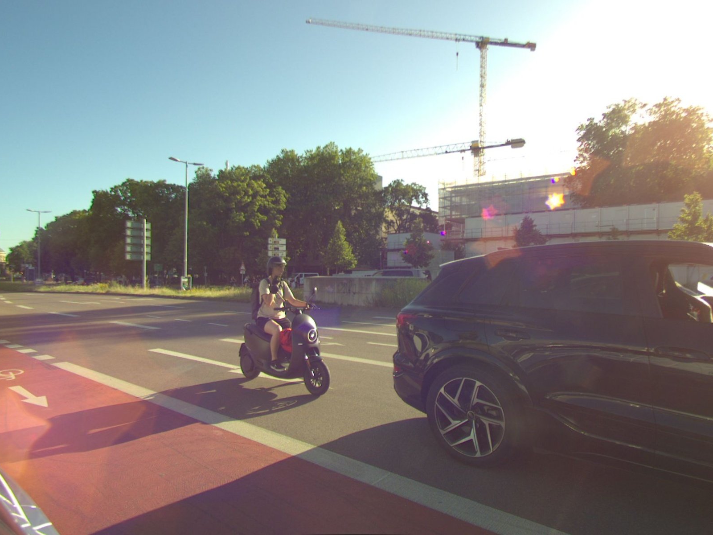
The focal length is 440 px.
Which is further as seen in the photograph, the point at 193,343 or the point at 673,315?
the point at 193,343

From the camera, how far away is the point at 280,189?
6856 centimetres

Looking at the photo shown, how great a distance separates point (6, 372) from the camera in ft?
22.8

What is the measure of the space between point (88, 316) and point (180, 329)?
22.1ft

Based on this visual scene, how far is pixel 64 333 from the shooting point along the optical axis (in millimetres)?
11599

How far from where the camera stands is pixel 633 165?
4924cm

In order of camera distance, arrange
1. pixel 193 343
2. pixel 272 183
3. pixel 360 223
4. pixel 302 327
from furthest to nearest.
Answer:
1. pixel 360 223
2. pixel 272 183
3. pixel 193 343
4. pixel 302 327

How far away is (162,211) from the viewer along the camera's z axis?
2959 inches

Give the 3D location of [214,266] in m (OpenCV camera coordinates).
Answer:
(-20.76, -0.12, 65.02)

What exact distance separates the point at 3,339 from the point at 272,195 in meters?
58.1

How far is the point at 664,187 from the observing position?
1975 inches

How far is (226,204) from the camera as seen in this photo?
62924 millimetres

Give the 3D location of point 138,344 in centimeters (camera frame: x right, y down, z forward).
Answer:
(-462, 159, 943)

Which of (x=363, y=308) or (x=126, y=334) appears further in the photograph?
(x=363, y=308)

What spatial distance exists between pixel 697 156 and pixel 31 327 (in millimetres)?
56555

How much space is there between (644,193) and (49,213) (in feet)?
214

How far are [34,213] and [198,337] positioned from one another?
163 feet

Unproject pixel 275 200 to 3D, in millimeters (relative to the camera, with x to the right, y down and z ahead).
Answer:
(-13655, -10956, 74856)

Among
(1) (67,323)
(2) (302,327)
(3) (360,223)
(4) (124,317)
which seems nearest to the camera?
(2) (302,327)

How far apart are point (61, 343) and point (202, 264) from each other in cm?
5969

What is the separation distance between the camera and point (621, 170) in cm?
4982

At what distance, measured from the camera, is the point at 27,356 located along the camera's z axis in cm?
831

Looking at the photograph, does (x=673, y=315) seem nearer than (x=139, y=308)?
Yes
